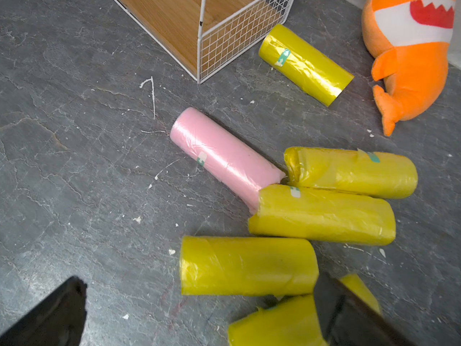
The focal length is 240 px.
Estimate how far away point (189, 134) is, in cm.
28.3
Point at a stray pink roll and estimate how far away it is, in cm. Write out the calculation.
Pixel: (221, 153)
Opposite edges: (176, 120), (262, 188)
Size in pixels = √((262 − 176)² + (188 − 120)²) = 110 px
Physical size ≈ 12.3 cm
Depth = focal length × physical size ÷ size in pixels = 240 × 12.3 ÷ 110 = 26.8 cm
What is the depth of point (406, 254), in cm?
28.2
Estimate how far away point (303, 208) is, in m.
0.247
